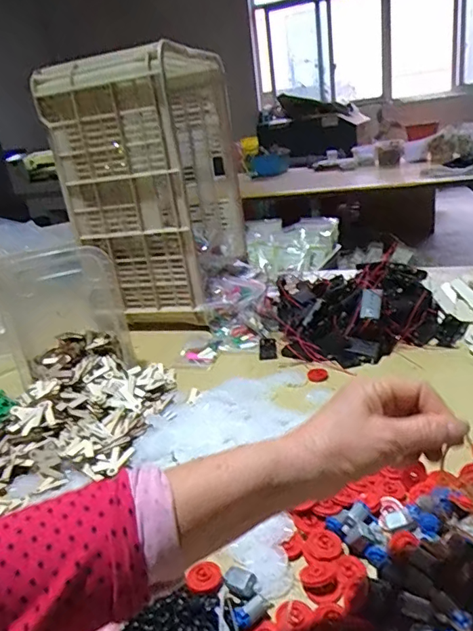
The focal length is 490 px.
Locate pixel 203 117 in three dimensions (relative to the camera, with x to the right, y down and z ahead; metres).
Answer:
(-0.076, -0.460, 1.142)

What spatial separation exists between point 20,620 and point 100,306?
80.3 centimetres

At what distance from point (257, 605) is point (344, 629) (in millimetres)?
74

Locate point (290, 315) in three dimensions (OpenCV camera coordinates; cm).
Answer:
(10.0, 0.1, 91.4)

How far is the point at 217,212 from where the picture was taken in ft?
3.922

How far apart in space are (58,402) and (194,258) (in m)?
0.372

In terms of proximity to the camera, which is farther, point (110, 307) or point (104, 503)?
point (110, 307)

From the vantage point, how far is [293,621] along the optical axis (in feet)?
1.351

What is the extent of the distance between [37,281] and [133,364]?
9.11 inches

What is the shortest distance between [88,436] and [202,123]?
0.805 m

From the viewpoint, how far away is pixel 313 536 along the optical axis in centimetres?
48.3

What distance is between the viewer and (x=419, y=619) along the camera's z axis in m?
0.373

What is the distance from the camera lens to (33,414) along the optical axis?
69.1 cm

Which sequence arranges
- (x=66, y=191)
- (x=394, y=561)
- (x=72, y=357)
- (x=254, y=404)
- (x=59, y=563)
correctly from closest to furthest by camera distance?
(x=59, y=563) < (x=394, y=561) < (x=254, y=404) < (x=72, y=357) < (x=66, y=191)

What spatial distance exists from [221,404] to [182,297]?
35.1cm

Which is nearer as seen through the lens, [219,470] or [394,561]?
[219,470]

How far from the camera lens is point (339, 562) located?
45.6 cm

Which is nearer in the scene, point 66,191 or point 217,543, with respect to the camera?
point 217,543

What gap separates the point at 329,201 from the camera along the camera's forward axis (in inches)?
110.74

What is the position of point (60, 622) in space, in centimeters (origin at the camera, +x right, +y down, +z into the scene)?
(-9.6, 16.8, 26.9)

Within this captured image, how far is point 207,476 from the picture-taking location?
0.309 meters

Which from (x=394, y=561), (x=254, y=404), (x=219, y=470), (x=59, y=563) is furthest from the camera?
(x=254, y=404)

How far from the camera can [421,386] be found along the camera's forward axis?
353 mm
